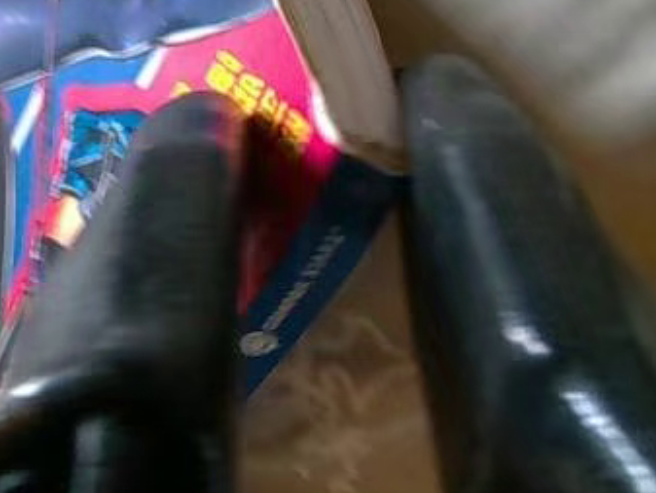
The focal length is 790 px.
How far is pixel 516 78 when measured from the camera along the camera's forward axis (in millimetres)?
104

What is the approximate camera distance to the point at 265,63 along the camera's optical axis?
4.02 inches

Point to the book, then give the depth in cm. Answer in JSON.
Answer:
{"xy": [16, 92], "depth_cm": 14.8}

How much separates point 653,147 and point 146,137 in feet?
0.223

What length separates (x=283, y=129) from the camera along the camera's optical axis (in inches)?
3.84

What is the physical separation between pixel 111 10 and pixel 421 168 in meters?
0.068

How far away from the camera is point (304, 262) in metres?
0.098

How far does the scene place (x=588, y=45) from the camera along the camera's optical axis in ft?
0.332

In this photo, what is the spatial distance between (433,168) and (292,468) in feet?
0.205

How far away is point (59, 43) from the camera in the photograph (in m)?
0.136

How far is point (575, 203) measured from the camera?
0.078 meters

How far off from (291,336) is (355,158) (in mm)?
30

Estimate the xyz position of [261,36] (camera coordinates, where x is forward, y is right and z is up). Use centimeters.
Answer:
(10.3, -0.9, 2.9)

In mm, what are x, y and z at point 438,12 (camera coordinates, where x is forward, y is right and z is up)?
(105, 15, 32)

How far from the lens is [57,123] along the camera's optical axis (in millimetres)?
139
